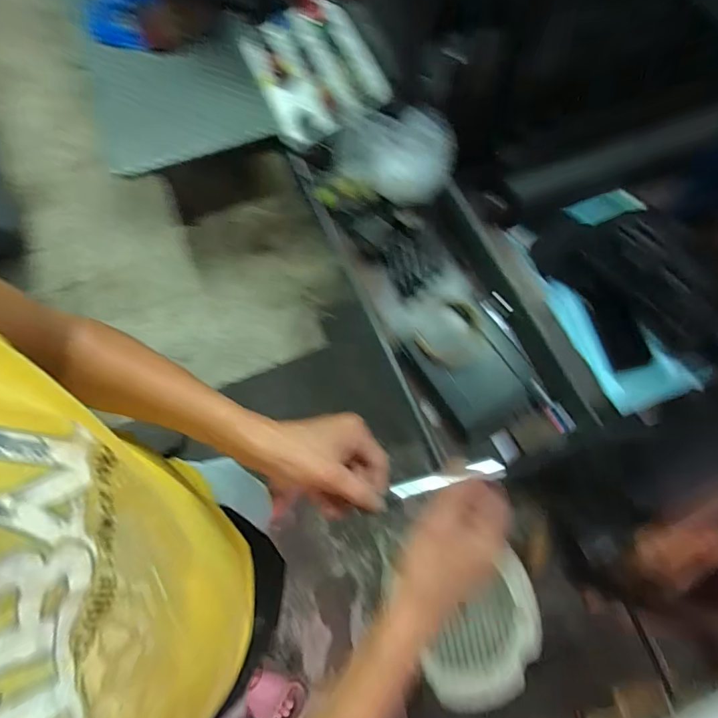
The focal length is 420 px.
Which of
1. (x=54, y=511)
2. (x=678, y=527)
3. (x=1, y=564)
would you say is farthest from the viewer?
(x=678, y=527)

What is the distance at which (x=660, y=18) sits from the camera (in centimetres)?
54.2

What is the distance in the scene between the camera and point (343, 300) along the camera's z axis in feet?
5.06

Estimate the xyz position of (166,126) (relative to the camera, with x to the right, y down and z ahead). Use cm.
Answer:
(-65.3, -79.4, 143.9)

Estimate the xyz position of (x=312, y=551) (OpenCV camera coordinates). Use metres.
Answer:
(-0.136, 0.578, 1.326)

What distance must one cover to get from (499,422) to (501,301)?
16.2 cm

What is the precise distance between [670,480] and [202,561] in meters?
1.24

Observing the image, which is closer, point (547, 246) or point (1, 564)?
point (1, 564)

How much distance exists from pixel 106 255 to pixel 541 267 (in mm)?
1707

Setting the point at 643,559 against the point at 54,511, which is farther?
the point at 643,559

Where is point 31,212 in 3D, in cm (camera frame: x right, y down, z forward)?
(-133.5, -60.3, 177.8)

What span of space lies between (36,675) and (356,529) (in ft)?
3.98

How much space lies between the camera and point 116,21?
1.45 metres

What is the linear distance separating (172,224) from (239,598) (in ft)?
5.09

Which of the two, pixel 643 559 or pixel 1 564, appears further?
pixel 643 559

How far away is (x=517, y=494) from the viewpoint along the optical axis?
138.1cm

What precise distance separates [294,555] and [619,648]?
90.4 centimetres

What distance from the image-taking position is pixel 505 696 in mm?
866

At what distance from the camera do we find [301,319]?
156.3 cm

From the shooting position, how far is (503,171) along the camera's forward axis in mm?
699

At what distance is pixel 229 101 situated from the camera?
1.30 m

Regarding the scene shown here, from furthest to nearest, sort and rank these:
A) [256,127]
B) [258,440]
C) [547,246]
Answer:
[256,127], [547,246], [258,440]

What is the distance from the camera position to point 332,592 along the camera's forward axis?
128.0cm
